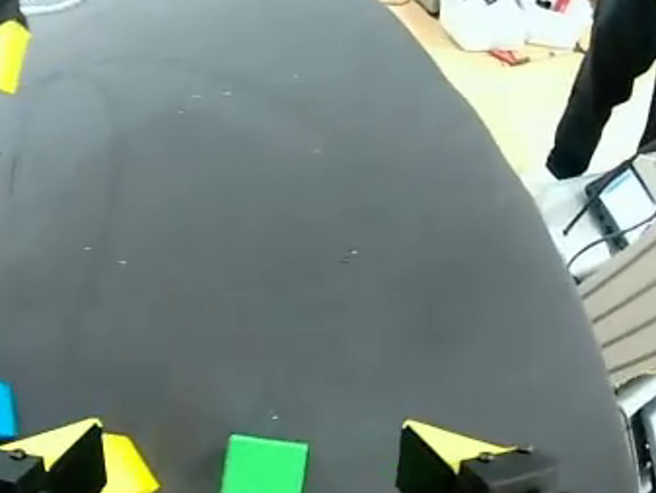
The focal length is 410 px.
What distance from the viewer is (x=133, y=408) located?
0.565 ft

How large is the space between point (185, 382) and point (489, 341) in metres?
0.156

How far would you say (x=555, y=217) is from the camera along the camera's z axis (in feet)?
2.671

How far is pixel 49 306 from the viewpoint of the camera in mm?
193

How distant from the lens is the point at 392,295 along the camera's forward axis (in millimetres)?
209

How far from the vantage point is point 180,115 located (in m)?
0.264

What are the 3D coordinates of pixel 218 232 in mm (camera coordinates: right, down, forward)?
(-60, -8, 221)

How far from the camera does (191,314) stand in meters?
0.198

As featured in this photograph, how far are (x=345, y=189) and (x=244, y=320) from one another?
9.6 cm

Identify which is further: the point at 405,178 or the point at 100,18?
the point at 100,18

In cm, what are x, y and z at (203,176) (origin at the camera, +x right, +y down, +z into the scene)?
(-7.4, -4.3, 23.9)

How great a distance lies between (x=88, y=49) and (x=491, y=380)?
0.417 metres

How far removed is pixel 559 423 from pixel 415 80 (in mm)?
248

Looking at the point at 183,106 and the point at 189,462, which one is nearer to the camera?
the point at 189,462

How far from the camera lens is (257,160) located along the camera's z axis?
0.246m

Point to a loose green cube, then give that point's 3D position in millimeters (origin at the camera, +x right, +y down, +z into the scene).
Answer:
[261,476], at (-22, 88, 138)

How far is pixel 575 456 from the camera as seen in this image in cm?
17.2
